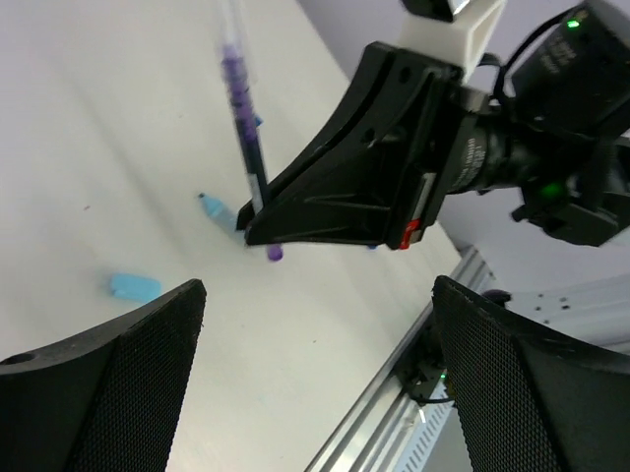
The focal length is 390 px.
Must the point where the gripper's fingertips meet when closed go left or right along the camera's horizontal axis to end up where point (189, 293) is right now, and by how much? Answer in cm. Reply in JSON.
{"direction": "left", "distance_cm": 4.3}

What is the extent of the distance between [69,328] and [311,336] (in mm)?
257

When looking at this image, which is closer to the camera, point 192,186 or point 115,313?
point 115,313

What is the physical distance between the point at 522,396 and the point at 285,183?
15.1cm

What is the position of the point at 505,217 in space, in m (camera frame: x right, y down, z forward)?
(0.371, -0.041, 0.771)

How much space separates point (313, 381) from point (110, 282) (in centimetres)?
24.5

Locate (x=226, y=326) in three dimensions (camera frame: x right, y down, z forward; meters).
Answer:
(-0.100, 0.095, 0.410)

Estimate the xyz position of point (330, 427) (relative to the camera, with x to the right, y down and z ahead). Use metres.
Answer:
(0.011, 0.218, 0.442)

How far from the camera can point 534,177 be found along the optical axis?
26.0 cm

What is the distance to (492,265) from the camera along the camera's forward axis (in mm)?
829

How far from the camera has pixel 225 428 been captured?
0.37 meters

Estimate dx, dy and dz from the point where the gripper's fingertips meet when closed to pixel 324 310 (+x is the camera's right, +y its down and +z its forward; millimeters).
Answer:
(7, 76, 355)

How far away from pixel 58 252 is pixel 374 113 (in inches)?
12.05

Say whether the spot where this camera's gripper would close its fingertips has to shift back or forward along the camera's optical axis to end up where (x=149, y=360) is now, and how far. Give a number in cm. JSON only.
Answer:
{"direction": "back", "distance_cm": 4.9}

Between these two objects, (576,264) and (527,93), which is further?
(576,264)

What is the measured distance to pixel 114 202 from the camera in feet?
1.27

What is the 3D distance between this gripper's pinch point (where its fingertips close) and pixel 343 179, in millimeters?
73

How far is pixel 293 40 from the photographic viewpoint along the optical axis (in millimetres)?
704

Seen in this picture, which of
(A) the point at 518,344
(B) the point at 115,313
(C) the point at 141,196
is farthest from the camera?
(C) the point at 141,196

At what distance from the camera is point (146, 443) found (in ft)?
0.32

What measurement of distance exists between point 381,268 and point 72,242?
0.42 metres

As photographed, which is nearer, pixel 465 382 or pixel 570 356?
pixel 570 356

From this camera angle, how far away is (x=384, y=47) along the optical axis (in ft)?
0.66

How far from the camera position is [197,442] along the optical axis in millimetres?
350

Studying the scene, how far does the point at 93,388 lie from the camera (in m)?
0.08

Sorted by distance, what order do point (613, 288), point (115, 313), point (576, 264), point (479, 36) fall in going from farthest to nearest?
point (576, 264), point (613, 288), point (115, 313), point (479, 36)

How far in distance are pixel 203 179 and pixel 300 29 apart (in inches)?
17.24
